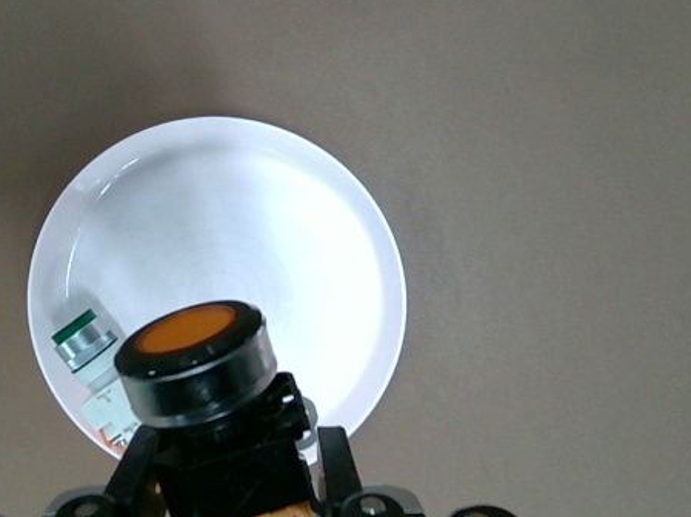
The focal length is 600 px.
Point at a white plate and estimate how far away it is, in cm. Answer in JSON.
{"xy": [210, 206], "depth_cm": 30.0}
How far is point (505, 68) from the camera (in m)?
0.296
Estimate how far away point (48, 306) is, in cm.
29.3
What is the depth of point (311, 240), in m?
0.301
